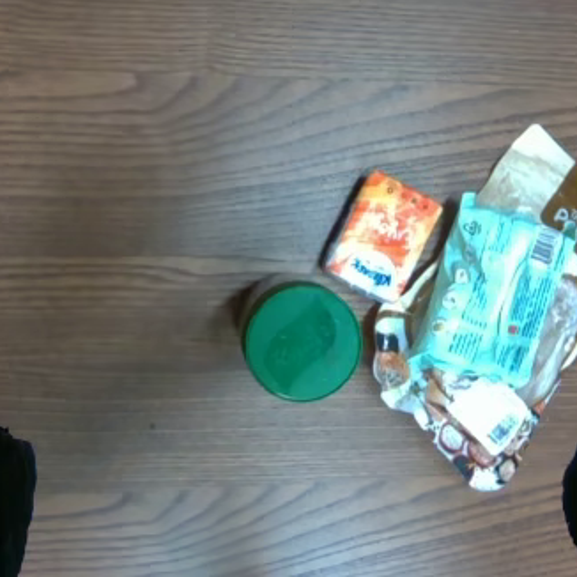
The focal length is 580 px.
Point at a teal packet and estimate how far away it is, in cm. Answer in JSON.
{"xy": [507, 252], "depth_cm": 37.2}
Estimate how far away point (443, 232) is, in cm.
40.6
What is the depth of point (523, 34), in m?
0.413
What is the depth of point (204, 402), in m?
0.397
